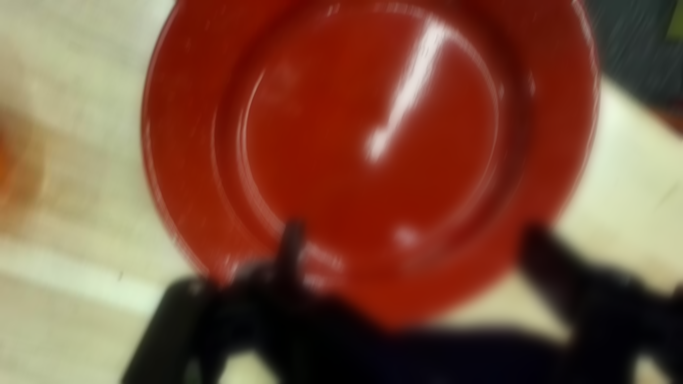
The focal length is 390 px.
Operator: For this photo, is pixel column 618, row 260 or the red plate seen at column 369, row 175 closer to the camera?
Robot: It looks like the red plate seen at column 369, row 175 is nearer.
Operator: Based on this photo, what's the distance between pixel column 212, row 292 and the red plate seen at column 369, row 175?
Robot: Around 0.149m.
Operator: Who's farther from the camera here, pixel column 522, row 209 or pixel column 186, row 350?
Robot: I think pixel column 522, row 209.
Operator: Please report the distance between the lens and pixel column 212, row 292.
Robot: I'd say 0.104m.
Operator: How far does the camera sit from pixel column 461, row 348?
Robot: 0.088m from the camera.
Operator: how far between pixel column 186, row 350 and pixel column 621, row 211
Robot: That's roughly 0.311m.
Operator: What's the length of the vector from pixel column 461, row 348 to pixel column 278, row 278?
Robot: 0.052m or so.
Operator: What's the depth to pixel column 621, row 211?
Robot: The depth is 0.284m.
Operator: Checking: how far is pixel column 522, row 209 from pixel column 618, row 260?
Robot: That's roughly 0.124m.
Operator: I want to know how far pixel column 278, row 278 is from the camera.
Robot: It's 0.111m away.
